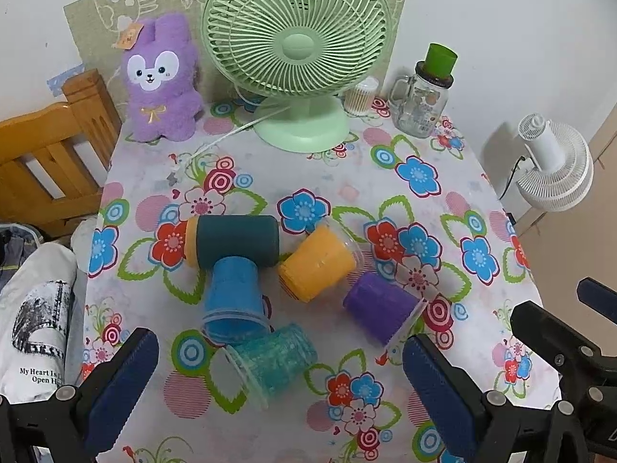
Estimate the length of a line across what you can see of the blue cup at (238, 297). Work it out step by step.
Physical size ≈ 6.4 cm
Opposite edges: (203, 305), (261, 293)
Size in the image = √((261 − 203)² + (305 − 293)²) = 59 px
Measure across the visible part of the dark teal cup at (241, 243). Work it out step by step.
Physical size ≈ 10.8 cm
Opposite edges: (187, 243), (279, 243)
Size in the image = 279 − 187 = 92 px
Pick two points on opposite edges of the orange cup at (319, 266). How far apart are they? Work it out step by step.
Physical size ≈ 6.3 cm
Opposite edges: (301, 242), (334, 286)
Size in the image = √((334 − 301)² + (286 − 242)²) = 55 px
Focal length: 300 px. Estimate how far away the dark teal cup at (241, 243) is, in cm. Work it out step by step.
Distance = focal length × physical size / size in the image = 300 × 10.8 / 92 = 35.2 cm
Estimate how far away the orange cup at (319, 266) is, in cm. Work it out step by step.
Distance = focal length × physical size / size in the image = 300 × 6.3 / 55 = 34.4 cm
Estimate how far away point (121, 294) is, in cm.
35.6
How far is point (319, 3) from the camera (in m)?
0.218
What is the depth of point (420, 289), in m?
0.368
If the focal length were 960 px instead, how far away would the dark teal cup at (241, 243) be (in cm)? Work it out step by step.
Distance = focal length × physical size / size in the image = 960 × 10.8 / 92 = 112.7 cm
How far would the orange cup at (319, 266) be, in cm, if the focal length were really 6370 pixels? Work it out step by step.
Distance = focal length × physical size / size in the image = 6370 × 6.3 / 55 = 729.7 cm
